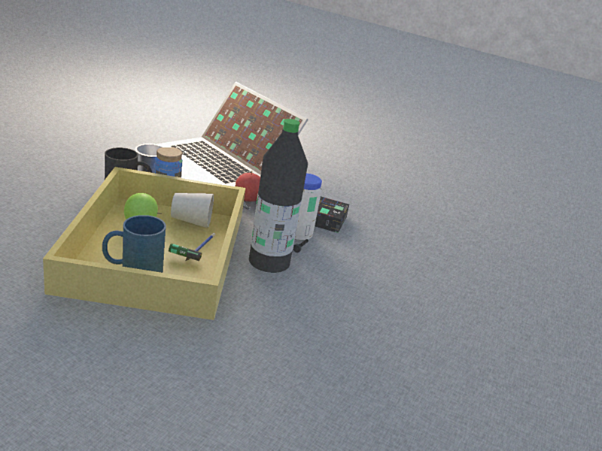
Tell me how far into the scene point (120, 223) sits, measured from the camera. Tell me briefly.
1.31 meters from the camera.
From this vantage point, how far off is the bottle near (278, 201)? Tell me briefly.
I'd estimate 1.16 meters.
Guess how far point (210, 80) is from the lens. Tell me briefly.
I'd say 2.35 meters.
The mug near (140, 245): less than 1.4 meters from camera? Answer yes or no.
yes
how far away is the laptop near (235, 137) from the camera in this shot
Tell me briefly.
It's 1.72 meters away.
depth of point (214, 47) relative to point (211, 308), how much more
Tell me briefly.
1.74 meters, approximately.
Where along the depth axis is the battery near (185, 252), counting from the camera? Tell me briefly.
The camera is 1.21 meters from the battery near (185, 252).
